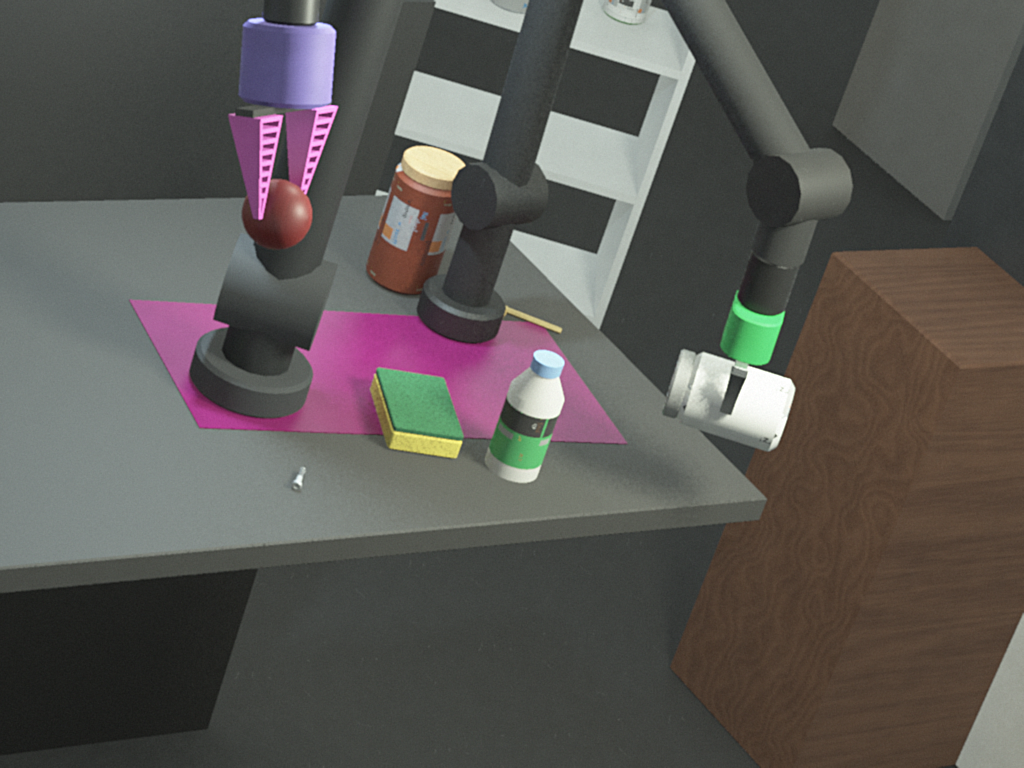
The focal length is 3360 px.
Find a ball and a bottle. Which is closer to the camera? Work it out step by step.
Ball: at (279, 216), depth ≈ 268.5 cm
Bottle: at (527, 420), depth ≈ 320.0 cm
Compare the depths: 268.5 < 320.0
Answer: ball
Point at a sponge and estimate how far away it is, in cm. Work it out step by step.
Pixel: (416, 413)
Endpoints: (375, 406), (457, 419)
Size in the image = sqrt((457 - 375)^2 + (419 - 406)^2) = 83 px
Actual size ≈ 8.0 cm
Distance from the camera = focal length * actual size / size in the image = 3360 * 8.0 / 83 = 323.9 cm
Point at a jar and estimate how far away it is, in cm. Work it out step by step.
Pixel: (707, 396)
Endpoints: (671, 381), (786, 418)
Size in the image = sqrt((786 - 671)^2 + (418 - 381)^2) = 121 px
Actual size ≈ 11.4 cm
Distance from the camera = focal length * actual size / size in the image = 3360 * 11.4 / 121 = 316.6 cm
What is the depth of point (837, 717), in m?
4.507
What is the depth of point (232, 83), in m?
3.701
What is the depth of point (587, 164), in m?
5.030
